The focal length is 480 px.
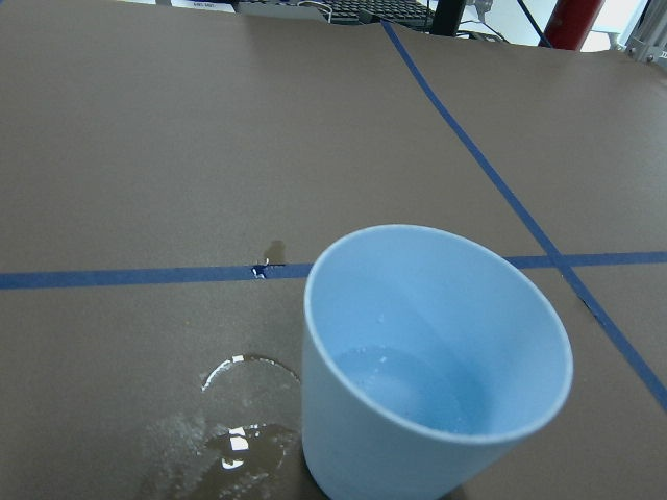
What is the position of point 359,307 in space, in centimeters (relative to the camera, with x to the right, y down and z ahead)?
(0.9, 2.2, 17.9)

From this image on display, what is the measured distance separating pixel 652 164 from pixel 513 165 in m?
0.154

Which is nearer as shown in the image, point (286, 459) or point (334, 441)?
point (334, 441)

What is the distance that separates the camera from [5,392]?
0.597 feet

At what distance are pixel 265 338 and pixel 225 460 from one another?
0.058m

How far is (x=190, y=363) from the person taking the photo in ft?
0.673

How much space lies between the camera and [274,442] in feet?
0.612

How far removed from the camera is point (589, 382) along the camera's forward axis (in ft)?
0.774

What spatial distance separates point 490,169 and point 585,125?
0.170 m

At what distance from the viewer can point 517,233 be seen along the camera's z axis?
0.318 meters

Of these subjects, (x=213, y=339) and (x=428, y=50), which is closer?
(x=213, y=339)

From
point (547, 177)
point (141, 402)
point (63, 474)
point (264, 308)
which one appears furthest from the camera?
point (547, 177)

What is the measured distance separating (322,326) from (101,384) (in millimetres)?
97

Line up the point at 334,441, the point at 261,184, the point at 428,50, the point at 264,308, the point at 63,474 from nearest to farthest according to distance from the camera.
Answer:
the point at 334,441
the point at 63,474
the point at 264,308
the point at 261,184
the point at 428,50

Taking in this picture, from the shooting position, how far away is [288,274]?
0.254m

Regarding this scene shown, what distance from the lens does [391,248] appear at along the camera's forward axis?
166 mm

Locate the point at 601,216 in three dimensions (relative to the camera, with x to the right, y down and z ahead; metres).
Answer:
(0.197, -0.024, 0.353)

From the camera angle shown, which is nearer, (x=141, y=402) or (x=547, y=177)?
(x=141, y=402)

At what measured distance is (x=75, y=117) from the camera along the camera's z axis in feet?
1.076

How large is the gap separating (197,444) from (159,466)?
15mm

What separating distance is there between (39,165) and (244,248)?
13.6 centimetres

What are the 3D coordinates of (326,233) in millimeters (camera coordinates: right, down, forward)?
(-4, -9, 284)

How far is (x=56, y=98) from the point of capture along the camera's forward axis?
340 millimetres
